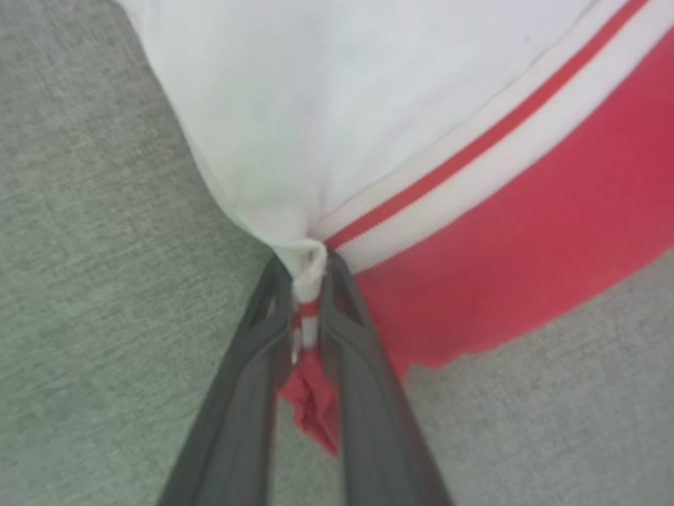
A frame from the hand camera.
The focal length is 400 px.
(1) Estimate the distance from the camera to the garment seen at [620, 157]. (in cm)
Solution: 10.1
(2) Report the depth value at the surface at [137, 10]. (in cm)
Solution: 7.9
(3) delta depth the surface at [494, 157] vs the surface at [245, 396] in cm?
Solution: 3.1
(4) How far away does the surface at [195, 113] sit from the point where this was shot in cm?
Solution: 8.5
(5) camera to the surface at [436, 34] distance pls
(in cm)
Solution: 8.8
